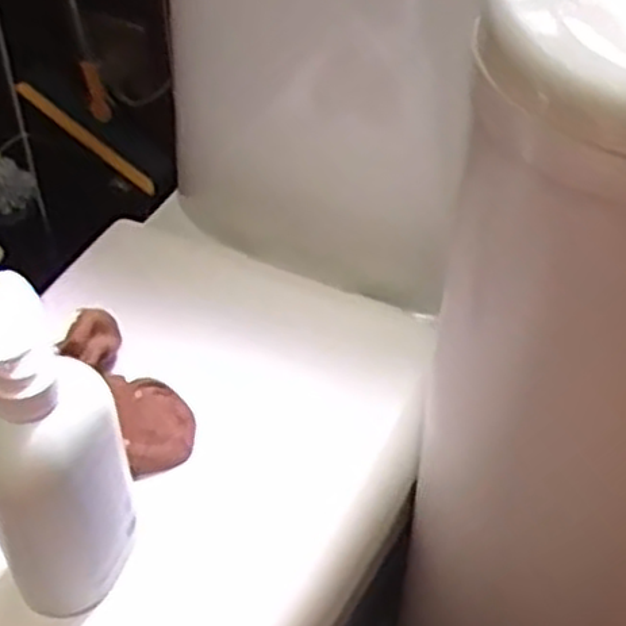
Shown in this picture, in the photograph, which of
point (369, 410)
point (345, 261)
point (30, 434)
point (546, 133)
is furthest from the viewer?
point (345, 261)

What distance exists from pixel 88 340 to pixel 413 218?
346mm

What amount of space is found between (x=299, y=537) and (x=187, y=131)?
0.40 meters

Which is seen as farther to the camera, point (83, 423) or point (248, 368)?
point (248, 368)

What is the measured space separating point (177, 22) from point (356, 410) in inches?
14.20

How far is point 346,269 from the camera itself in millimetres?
904

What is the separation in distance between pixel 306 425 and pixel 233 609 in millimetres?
167

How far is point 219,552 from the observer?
0.79m

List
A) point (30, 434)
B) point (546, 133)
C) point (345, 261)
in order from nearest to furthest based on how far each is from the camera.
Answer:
point (546, 133), point (30, 434), point (345, 261)

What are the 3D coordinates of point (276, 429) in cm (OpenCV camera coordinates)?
(-3.1, 9.8, 79.3)

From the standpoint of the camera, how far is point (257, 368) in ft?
2.65

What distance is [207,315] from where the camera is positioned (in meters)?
0.81

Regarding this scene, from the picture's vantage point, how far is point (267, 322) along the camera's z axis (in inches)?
31.83

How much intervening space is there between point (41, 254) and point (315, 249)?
471mm

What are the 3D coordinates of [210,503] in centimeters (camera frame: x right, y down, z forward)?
(-8.7, 16.1, 79.2)

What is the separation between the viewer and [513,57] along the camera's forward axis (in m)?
0.38

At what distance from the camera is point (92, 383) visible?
50.9cm

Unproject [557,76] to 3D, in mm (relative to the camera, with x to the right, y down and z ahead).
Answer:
(97, -94, 368)

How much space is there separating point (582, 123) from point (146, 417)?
397mm

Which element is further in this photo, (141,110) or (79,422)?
(141,110)

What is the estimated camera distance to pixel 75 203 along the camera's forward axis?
3.871 feet

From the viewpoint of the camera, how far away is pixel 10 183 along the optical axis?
1.18 m

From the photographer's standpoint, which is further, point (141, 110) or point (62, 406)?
point (141, 110)
